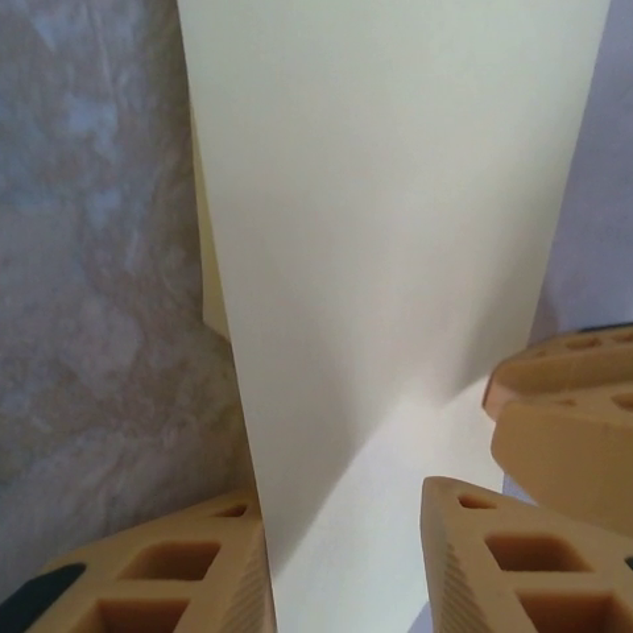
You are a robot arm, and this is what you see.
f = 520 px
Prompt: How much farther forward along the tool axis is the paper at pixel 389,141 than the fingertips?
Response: 0.024 meters

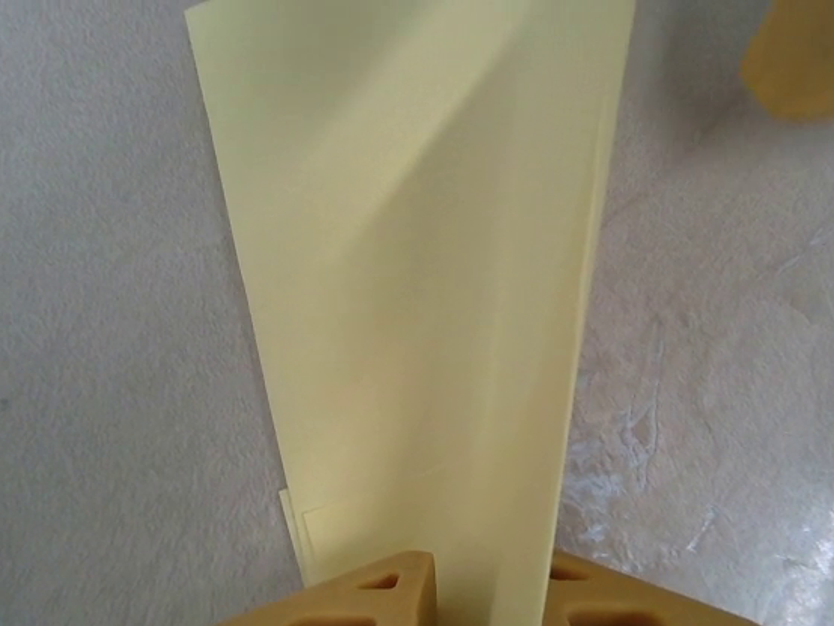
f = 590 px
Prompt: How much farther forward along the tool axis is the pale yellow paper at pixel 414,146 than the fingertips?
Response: 0.057 meters

